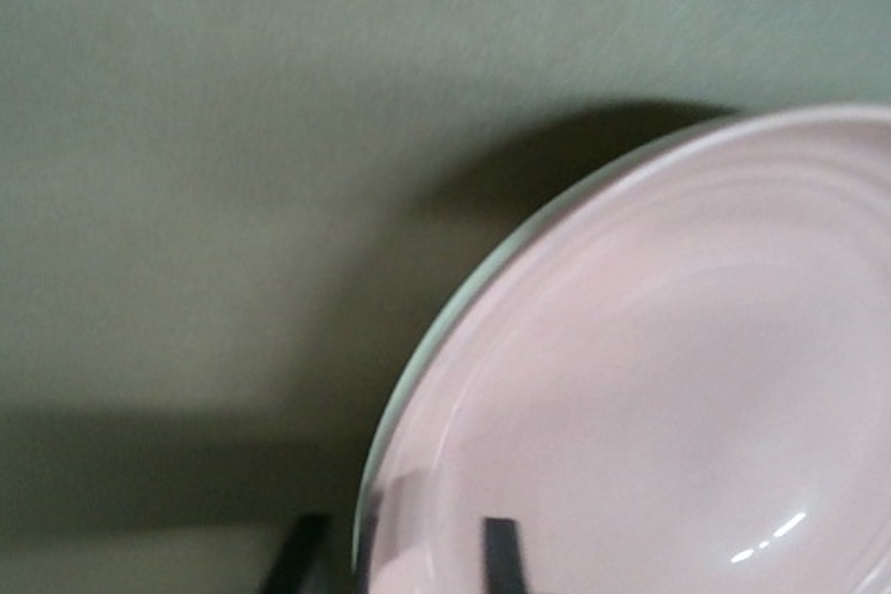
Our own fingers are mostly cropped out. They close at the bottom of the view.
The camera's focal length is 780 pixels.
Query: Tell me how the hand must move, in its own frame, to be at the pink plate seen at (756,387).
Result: 8.5 centimetres to the right, then 3.8 centimetres up, then 3.0 centimetres forward.
